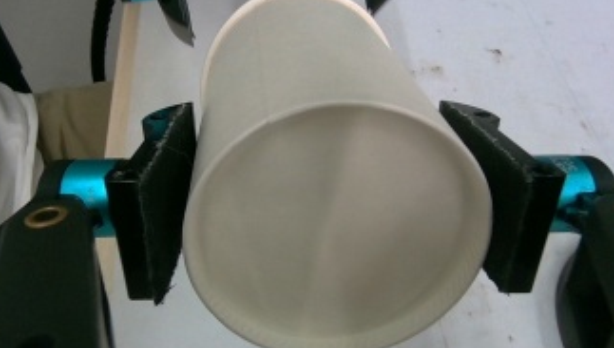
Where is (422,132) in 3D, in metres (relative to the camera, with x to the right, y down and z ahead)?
(0.021, -0.008, 0.076)

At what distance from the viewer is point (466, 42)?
0.305 meters

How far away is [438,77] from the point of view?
0.289 meters

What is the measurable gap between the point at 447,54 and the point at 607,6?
0.149 m

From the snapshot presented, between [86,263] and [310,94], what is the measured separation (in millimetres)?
46

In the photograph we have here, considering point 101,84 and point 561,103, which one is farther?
point 101,84

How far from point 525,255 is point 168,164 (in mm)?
75

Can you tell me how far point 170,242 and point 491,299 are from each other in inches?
7.48

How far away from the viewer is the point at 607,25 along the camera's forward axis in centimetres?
32.5

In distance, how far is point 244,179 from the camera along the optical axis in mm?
78

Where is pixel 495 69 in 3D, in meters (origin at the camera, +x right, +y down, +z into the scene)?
(0.132, -0.074, 0.296)

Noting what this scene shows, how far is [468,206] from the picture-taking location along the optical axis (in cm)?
8.4

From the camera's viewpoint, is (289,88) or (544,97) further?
(544,97)

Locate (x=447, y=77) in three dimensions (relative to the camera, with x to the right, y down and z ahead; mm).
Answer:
(97, -68, 289)

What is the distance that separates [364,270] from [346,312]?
0.011m

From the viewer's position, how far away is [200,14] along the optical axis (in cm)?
30.1

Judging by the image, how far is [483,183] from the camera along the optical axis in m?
0.081

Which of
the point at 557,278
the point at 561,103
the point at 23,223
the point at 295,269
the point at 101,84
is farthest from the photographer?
the point at 101,84

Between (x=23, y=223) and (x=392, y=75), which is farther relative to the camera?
(x=392, y=75)

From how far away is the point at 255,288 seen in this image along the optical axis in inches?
3.48

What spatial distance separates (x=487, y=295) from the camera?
0.731ft

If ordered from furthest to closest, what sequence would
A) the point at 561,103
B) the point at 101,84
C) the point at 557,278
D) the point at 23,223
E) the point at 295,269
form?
the point at 101,84, the point at 561,103, the point at 557,278, the point at 295,269, the point at 23,223
